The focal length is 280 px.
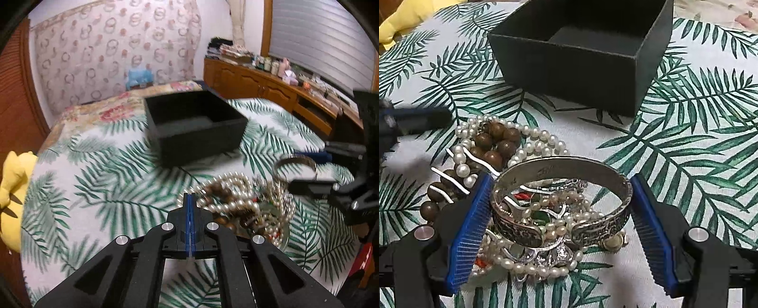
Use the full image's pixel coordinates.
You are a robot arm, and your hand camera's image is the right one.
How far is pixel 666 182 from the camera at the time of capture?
16.9cm

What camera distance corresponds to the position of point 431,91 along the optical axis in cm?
26.9

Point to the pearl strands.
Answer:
(536, 262)

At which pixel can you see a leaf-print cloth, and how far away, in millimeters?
(743, 145), 172 millimeters

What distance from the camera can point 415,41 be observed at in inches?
14.19

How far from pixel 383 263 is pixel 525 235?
0.05m

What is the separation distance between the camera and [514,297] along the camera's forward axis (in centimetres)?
14.3

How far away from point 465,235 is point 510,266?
6.8 centimetres

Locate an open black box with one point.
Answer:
(585, 45)

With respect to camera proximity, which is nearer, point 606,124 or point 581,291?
point 581,291

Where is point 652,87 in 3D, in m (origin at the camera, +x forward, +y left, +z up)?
(0.221, -0.070, 0.054)

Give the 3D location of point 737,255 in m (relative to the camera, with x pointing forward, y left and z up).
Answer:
(0.071, -0.052, -0.034)

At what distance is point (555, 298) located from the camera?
0.457ft

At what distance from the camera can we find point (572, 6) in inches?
10.94

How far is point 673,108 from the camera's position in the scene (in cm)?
20.3

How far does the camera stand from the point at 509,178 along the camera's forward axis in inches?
4.86

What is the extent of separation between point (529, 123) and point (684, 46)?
0.563 feet

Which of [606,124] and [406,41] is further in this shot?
[406,41]

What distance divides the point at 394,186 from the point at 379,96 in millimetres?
160

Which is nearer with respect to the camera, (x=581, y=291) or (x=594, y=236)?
(x=594, y=236)

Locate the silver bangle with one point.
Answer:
(563, 199)
